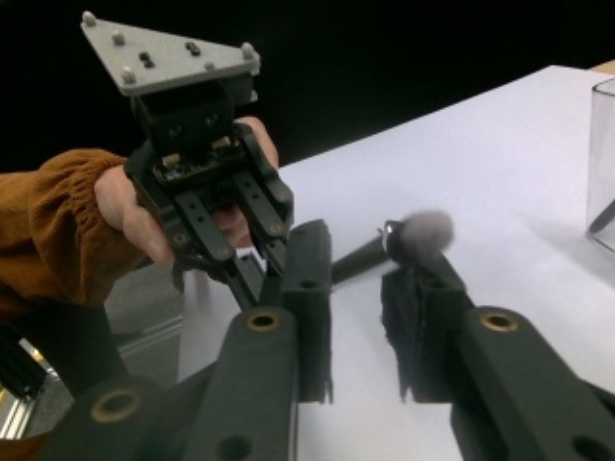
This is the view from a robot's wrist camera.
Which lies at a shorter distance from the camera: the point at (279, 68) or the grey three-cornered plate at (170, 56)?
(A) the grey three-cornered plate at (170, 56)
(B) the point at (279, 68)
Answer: (A)
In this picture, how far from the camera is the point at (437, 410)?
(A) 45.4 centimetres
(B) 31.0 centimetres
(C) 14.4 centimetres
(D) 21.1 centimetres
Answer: (D)
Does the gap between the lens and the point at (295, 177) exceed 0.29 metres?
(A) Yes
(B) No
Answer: (A)
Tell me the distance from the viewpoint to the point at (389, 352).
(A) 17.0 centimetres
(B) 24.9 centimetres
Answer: (B)
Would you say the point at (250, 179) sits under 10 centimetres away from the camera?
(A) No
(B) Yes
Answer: (A)
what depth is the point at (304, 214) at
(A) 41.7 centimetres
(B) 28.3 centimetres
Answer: (A)
